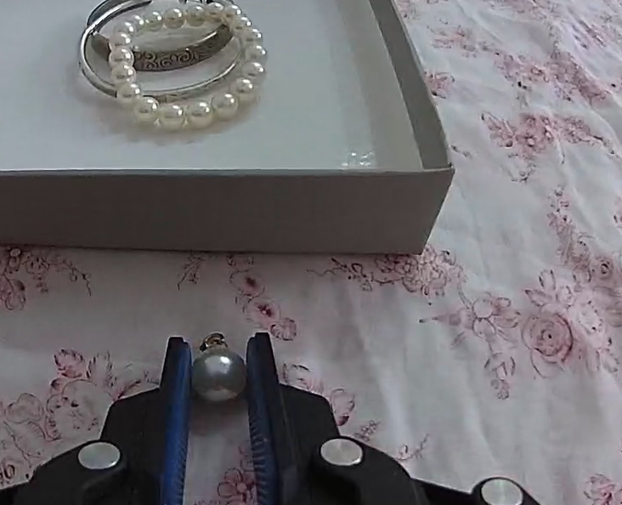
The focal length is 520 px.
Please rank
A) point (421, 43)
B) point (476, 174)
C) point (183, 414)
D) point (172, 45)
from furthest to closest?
point (421, 43)
point (172, 45)
point (476, 174)
point (183, 414)

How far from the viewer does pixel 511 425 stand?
4.96 inches

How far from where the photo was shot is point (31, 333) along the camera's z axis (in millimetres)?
126

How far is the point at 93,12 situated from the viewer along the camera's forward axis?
20.6 cm

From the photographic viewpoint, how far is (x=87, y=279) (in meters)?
0.14

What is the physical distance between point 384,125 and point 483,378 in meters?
0.09

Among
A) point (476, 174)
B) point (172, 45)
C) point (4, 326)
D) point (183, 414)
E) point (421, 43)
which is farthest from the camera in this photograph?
point (421, 43)

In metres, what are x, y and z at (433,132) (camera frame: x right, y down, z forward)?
(0.035, -0.032, 0.140)

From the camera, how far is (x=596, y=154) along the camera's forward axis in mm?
195

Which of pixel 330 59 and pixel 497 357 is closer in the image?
pixel 497 357

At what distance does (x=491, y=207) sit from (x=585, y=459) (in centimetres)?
8.7

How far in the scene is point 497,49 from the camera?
235 millimetres

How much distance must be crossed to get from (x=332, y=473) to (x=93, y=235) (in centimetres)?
9.6

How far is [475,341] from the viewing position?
0.458 feet

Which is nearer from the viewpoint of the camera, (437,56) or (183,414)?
(183,414)

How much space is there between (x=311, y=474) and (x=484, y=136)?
0.15 metres

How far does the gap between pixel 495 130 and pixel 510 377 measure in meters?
0.10

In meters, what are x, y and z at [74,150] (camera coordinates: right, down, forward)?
(-0.081, -0.035, 0.167)

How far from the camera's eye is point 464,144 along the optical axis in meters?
0.19

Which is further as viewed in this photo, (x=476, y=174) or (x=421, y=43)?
(x=421, y=43)

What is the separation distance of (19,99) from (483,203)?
181 mm

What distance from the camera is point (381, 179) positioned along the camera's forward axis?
0.12 m

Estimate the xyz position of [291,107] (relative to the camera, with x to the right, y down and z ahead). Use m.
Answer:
(-0.006, -0.053, 0.188)
